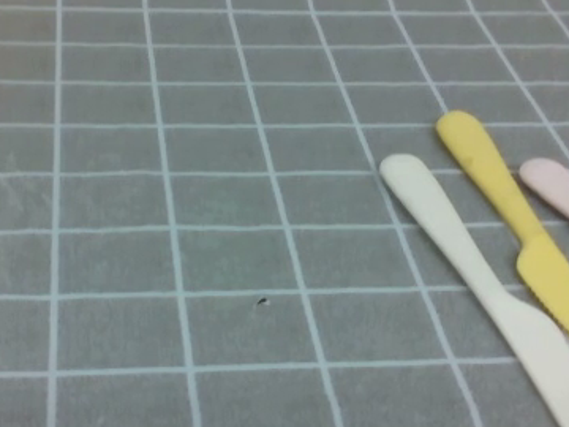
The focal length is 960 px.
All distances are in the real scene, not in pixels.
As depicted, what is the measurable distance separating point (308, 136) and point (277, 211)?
59 mm

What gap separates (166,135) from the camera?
43.8cm

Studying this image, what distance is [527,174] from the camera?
44.1cm

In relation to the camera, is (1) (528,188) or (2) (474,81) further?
(2) (474,81)

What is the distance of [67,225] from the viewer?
0.380m

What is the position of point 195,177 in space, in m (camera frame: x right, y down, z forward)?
(-0.039, -0.016, 0.416)

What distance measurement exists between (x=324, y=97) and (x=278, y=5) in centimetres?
9.4

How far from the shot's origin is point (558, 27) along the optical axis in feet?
1.861

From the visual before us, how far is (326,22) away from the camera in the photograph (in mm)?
539

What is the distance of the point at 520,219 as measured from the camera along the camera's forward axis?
0.415m

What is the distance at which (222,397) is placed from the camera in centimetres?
32.2

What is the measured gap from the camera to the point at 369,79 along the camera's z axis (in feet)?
1.636

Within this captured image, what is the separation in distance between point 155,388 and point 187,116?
0.168 meters

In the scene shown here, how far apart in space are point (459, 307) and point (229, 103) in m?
0.158

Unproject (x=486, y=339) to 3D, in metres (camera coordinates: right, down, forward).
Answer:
(0.075, 0.047, 0.362)

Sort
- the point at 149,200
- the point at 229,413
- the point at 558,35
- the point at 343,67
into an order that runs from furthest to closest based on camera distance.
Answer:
the point at 558,35 → the point at 343,67 → the point at 149,200 → the point at 229,413

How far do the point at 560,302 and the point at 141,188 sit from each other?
0.174 m

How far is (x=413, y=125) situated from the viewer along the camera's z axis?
0.470 m

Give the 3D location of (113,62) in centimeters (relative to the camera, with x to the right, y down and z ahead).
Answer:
(-8.6, -7.6, 48.1)

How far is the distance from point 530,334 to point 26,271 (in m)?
0.190

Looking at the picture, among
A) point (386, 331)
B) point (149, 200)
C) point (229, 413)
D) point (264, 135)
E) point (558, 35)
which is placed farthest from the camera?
point (558, 35)

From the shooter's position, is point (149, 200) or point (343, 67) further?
point (343, 67)

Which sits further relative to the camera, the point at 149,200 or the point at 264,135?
the point at 264,135
